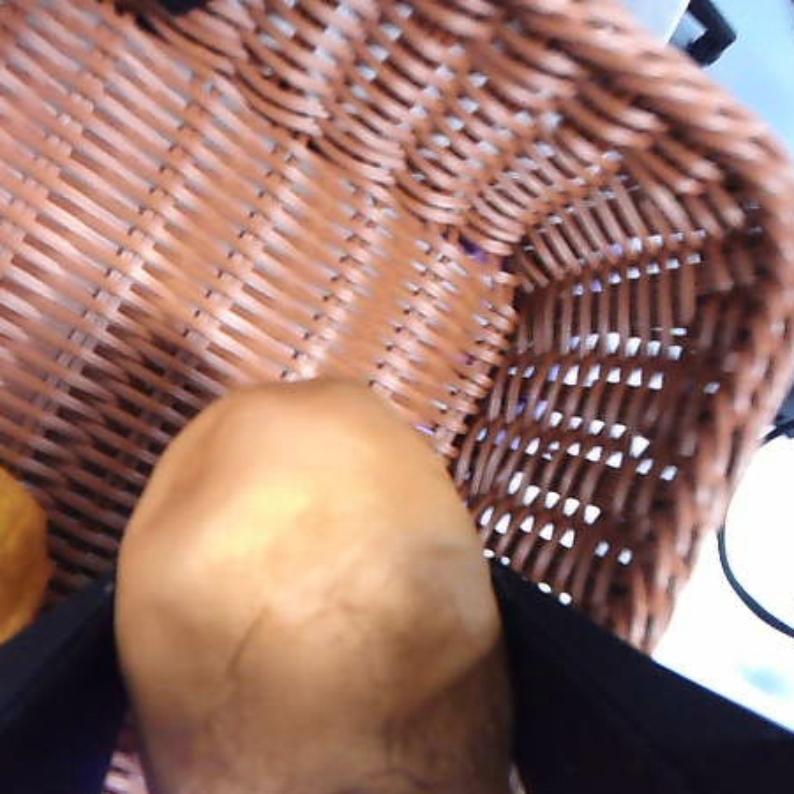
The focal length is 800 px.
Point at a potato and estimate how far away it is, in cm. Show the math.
Pixel: (306, 618)
Edges: (120, 664), (495, 598)
Size in pixels = √((495 - 120)² + (664 - 598)²) = 381 px
True size ≈ 5.0 cm
Distance = focal length × true size / size in pixels = 800 × 5.0 / 381 = 10.5 cm
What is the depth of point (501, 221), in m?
0.23
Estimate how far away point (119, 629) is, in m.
0.10
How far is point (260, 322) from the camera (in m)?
0.21
